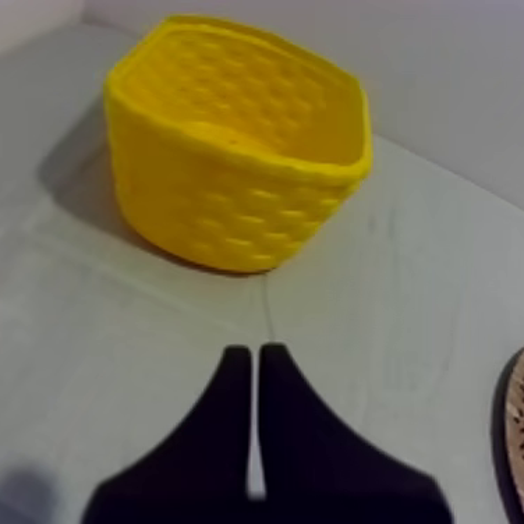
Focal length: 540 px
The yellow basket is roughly 176 mm across.
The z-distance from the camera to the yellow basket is 339 mm.
